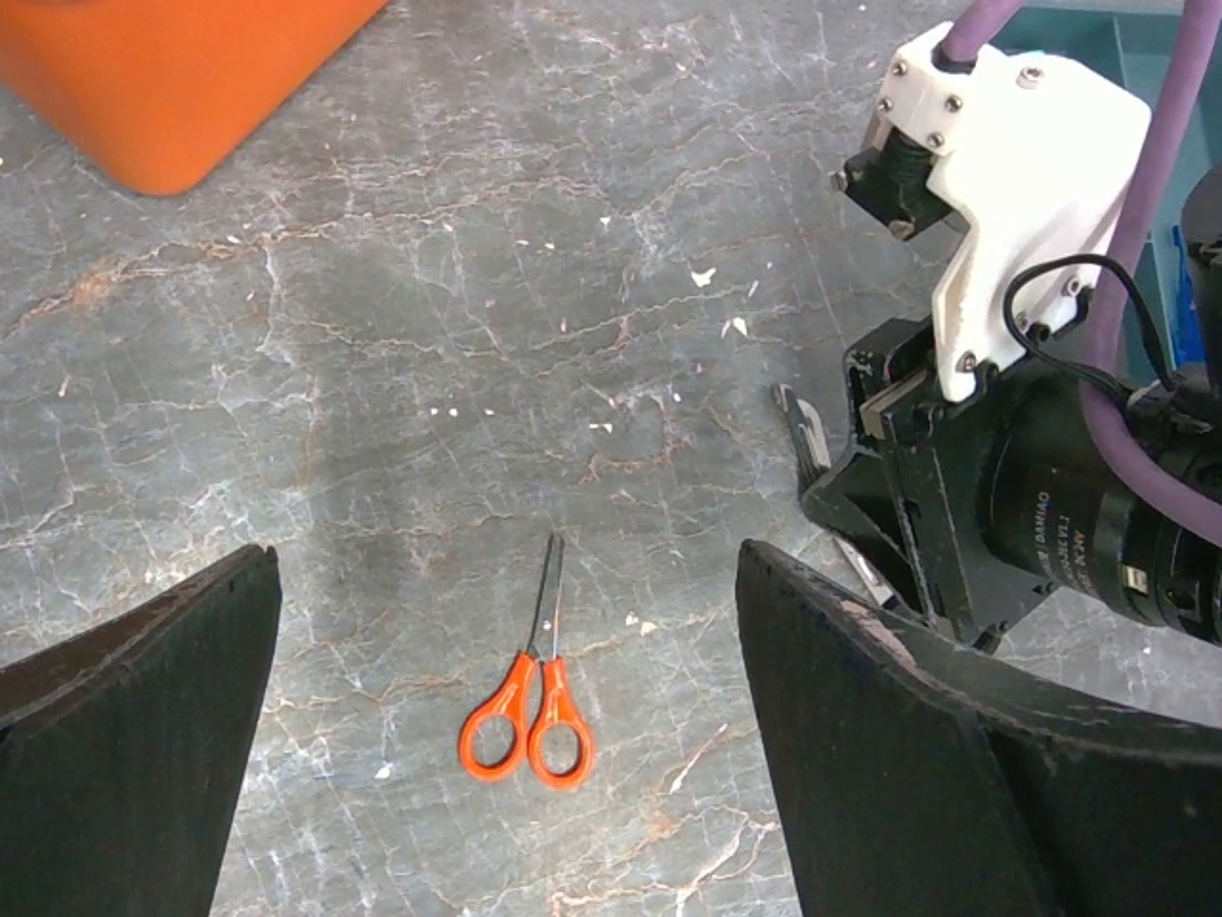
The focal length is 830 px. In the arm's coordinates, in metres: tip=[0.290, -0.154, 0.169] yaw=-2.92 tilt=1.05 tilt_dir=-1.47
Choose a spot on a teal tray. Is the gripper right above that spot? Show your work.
Teal tray: at (1123, 42)
Where the gripper would land: (419, 577)
Gap right in the image: about 0.327 m
Gap up in the image: about 0.246 m
Image right, in the arm's axes = (cos(yaw), sin(yaw)) = (cos(-2.92), sin(-2.92)) = (-0.976, -0.220)
Image up, in the arm's axes = (-sin(yaw), cos(yaw)) = (0.220, -0.976)
Move = gap right * image right + gap up * image up = 0.327 * (-0.976, -0.220) + 0.246 * (0.220, -0.976) = (-0.265, -0.312) m
Goal = tip + move = (0.290, -0.154) + (-0.265, -0.312) = (0.025, -0.466) m
Distance to move = sqrt((-0.265)^2 + (-0.312)^2) = 0.409 m
Lined up (within 0.02 m)? 0.409 >= 0.02, so no
